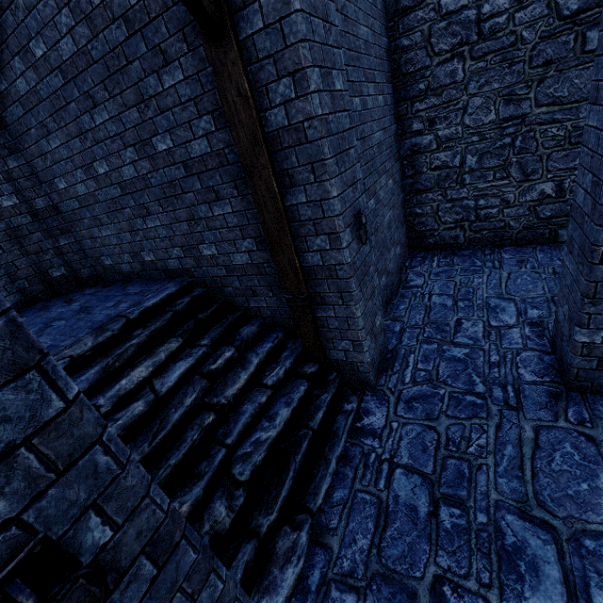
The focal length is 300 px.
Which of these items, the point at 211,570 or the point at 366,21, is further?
the point at 366,21

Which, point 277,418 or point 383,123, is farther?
point 383,123

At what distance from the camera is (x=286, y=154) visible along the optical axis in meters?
3.09

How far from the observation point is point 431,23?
576cm

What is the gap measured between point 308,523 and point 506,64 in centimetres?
806

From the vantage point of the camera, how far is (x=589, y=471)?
289cm

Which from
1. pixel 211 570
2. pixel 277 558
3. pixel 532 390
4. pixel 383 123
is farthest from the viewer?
pixel 383 123

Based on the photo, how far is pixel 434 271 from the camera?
7035 millimetres

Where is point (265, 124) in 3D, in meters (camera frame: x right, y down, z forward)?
(-0.36, -1.78, 3.03)

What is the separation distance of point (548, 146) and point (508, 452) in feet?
19.9

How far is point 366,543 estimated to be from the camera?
9.36ft

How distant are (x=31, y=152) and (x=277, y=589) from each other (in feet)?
23.9

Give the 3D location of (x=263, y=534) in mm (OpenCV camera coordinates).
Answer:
(-366, 2236, 2891)

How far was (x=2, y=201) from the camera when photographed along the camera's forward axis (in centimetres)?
569

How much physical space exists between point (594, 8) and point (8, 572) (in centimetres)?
885

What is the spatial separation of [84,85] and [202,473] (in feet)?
16.7

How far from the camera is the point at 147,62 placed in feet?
11.3

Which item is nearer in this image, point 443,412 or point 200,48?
point 200,48

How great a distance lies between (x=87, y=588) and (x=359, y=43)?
20.6 ft

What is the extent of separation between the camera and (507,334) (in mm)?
4727

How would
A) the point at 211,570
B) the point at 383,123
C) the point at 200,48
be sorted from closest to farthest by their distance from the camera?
the point at 211,570 < the point at 200,48 < the point at 383,123

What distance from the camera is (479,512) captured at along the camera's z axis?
2.84 meters

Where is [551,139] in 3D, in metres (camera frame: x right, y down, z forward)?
(4.89, -3.16, 5.89)
